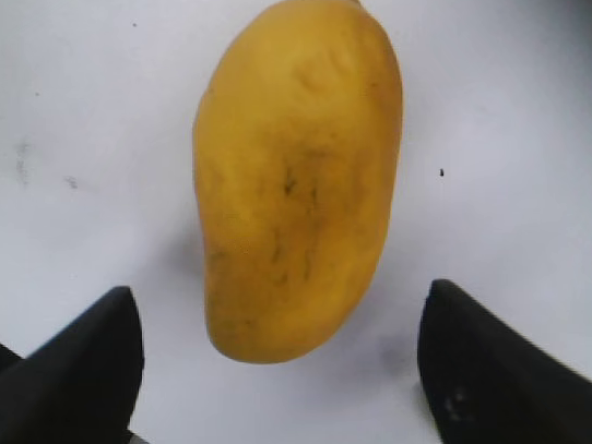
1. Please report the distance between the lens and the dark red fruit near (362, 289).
dark red fruit not visible
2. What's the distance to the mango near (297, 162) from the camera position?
14.1 centimeters
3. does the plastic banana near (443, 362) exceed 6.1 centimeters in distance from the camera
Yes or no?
no plastic banana in this image
